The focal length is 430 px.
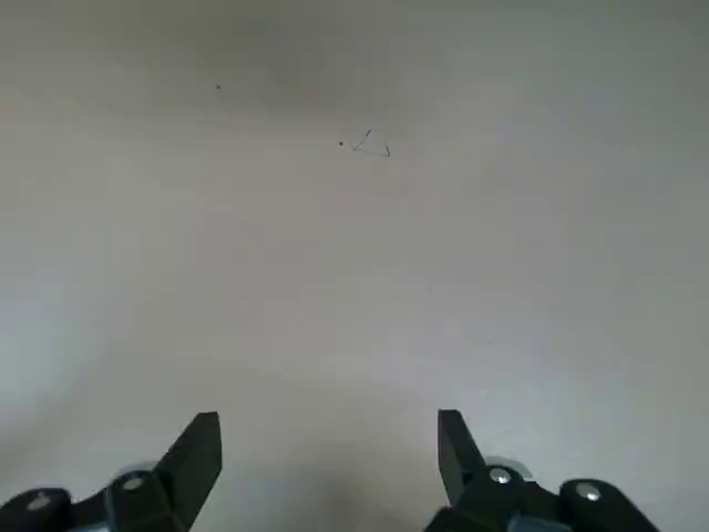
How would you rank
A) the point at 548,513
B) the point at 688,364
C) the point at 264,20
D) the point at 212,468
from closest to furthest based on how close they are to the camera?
the point at 548,513 → the point at 212,468 → the point at 264,20 → the point at 688,364

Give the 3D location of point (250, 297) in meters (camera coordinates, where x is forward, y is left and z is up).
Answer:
(0.280, 0.069, -0.019)

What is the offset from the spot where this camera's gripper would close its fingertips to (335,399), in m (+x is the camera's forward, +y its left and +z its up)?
(0.135, 0.006, -0.035)

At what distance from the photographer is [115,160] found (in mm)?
267

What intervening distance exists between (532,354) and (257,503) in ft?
0.719

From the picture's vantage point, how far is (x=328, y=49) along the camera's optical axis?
25.1 cm

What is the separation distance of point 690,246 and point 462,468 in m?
0.245

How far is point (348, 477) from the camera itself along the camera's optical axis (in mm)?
300

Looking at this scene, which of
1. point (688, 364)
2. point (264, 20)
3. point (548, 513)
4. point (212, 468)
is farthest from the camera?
point (688, 364)

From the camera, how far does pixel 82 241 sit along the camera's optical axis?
277 millimetres

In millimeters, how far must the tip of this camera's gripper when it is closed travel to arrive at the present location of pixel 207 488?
46

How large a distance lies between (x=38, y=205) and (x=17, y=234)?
0.99 inches

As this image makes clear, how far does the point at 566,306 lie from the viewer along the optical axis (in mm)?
272

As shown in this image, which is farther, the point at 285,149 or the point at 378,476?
the point at 378,476

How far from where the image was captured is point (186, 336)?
28.7 centimetres

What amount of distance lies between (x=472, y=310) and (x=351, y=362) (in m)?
0.086

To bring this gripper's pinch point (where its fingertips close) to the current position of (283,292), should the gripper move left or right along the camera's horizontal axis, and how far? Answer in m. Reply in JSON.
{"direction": "left", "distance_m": 0.039}

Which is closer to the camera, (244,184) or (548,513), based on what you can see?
(548,513)

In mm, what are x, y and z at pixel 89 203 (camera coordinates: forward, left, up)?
(273, 171, 41)

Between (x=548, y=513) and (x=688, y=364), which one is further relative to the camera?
(x=688, y=364)

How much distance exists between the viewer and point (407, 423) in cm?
29.1

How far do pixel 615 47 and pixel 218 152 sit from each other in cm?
24.1

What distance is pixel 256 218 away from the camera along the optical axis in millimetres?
270

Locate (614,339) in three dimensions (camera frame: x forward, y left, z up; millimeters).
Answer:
(274, -166, -46)

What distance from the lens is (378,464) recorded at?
29.7 centimetres

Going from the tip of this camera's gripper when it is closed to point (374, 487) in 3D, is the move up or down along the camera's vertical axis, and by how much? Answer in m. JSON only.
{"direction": "down", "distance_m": 0.100}

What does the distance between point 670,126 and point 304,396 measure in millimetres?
281
